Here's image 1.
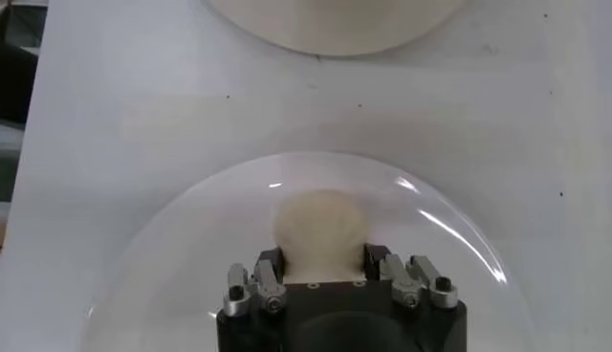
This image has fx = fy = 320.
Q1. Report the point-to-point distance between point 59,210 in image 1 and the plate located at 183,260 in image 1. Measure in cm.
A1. 10.4 cm.

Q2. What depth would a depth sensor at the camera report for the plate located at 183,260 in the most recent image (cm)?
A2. 22.5 cm.

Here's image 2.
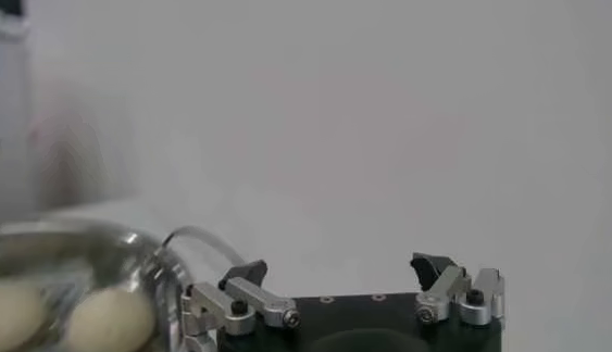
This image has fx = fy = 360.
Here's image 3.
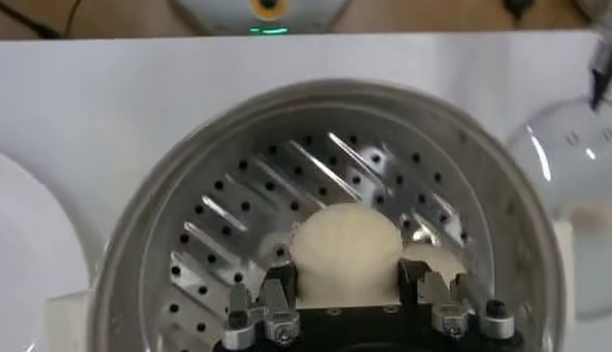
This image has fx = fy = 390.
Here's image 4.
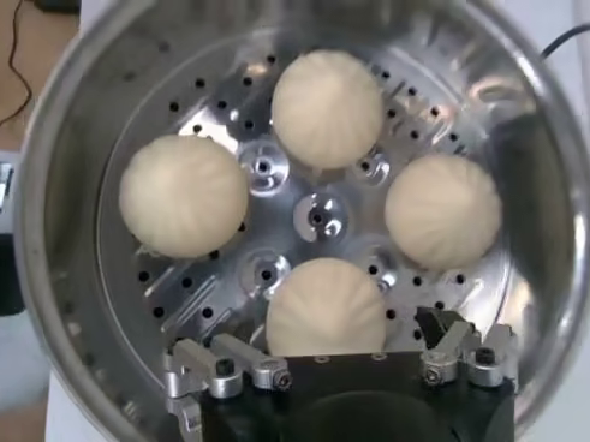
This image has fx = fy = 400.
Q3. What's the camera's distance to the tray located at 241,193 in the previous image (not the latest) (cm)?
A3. 29.4 cm.

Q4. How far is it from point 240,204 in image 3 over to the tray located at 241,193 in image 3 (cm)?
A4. 0.8 cm.

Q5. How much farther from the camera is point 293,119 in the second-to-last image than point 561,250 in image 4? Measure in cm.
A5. 7.8 cm.

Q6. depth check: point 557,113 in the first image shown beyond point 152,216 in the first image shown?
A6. Yes.

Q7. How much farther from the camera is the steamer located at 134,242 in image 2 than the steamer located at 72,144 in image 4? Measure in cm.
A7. 19.5 cm.

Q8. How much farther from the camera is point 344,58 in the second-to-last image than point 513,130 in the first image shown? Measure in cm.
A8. 17.1 cm.

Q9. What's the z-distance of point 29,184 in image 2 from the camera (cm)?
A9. 103.1 cm.

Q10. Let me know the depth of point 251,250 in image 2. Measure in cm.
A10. 62.4 cm.

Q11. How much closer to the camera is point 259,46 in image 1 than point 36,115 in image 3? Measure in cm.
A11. 13.6 cm.

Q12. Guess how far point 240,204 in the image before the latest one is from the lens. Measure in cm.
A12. 29.5 cm.

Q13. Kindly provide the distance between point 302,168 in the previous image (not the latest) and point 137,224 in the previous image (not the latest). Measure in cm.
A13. 12.2 cm.

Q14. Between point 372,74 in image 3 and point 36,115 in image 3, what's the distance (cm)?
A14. 35.6 cm.

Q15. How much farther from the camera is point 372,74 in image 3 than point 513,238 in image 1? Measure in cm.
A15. 19.3 cm.

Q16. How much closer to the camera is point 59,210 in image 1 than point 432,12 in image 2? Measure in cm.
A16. 10.9 cm.

